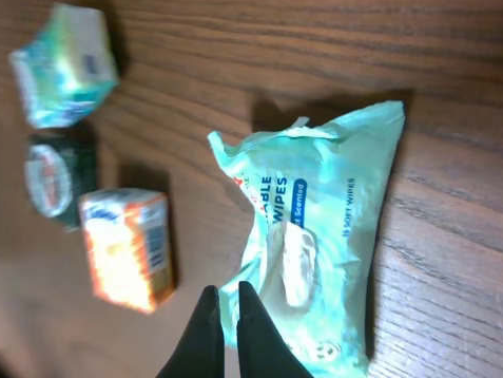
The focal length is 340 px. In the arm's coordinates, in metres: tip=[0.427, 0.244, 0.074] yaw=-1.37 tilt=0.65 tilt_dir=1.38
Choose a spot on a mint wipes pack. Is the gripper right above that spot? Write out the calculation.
Mint wipes pack: pixel (308, 172)
Spot straight below the gripper: (280, 265)
Error right in the picture ≈ 0.005 m
Error up in the picture ≈ 0.034 m
Picture right, in the arm's axes = (cos(yaw), sin(yaw)) = (cos(-1.37), sin(-1.37)) = (0.199, -0.980)
Picture up, in the arm's axes = (-sin(yaw), cos(yaw)) = (0.980, 0.199)
Move = error right × picture right + error up × picture up = 0.005 × (0.199, -0.980) + 0.034 × (0.980, 0.199) = (0.034, 0.002) m
Target = tip + move = (0.427, 0.244) + (0.034, 0.002) = (0.461, 0.246) m
Length of the move = √(0.034² + 0.002²) = 0.034 m
Lined up (within 0.02 m)? 0.034 ≥ 0.02, so no
